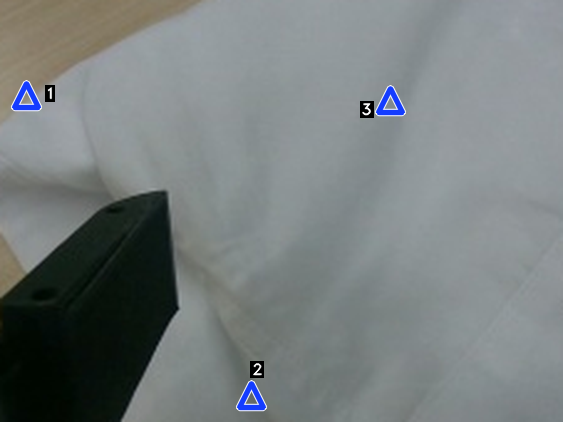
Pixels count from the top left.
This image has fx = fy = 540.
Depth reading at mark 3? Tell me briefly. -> Mark 3 lies at roughly 173 mm from the camera.
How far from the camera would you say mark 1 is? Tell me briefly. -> The camera's distance to mark 1 comes out to 193 mm.
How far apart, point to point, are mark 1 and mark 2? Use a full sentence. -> Taking depth into account, mark 1 and mark 2 are 131 mm apart.
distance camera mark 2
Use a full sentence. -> From the viewpoint of this photo, mark 2 is 137 mm away.
